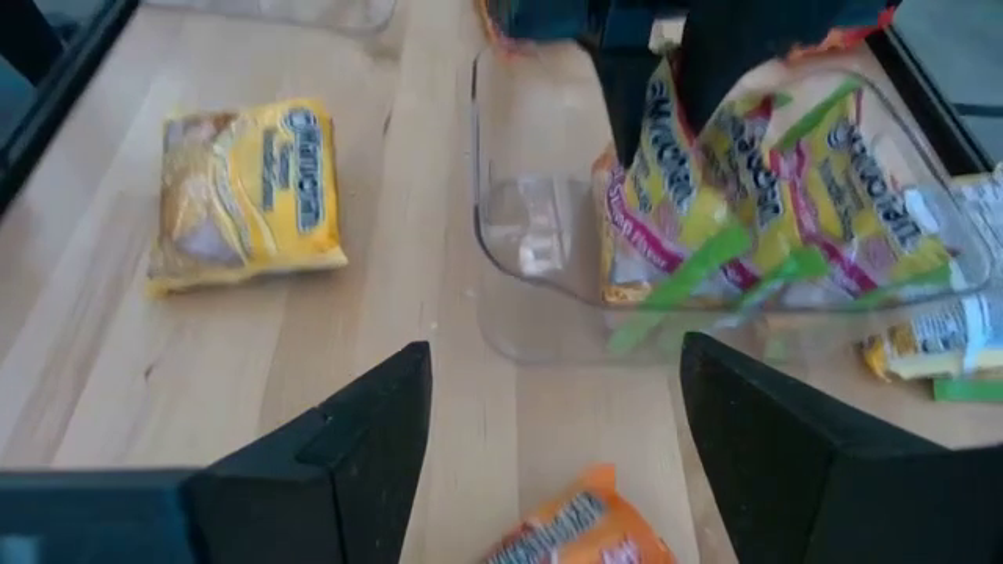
To pick up the yellow packet seen at x=248, y=188, how wide is it across, in cm? Return JSON. Answer: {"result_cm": 10.1}
Estimate depth: the yellow packet seen at x=248, y=188. [cm] Return JSON. Answer: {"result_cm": 30.1}
How far away from the viewer does the red Maruchan packet seen at x=583, y=530 sit, in cm? Return JSON. Answer: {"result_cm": 22.6}
